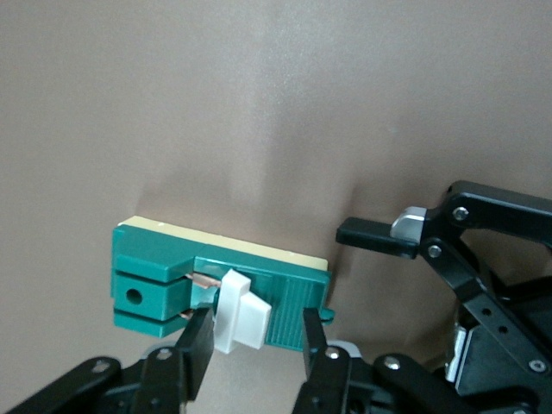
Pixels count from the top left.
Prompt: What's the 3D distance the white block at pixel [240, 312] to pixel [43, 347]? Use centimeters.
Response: 18.1 centimeters.

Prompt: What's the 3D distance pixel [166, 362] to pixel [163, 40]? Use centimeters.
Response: 15.2 centimeters.

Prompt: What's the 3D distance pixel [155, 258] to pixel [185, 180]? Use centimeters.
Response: 4.9 centimeters.

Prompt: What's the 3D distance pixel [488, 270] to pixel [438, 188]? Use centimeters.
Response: 4.4 centimeters.

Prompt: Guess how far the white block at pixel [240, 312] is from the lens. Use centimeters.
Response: 15.7 centimeters.

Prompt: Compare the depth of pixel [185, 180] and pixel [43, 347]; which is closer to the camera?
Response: Pixel [185, 180].

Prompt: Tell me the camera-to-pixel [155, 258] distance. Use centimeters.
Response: 15.8 centimeters.

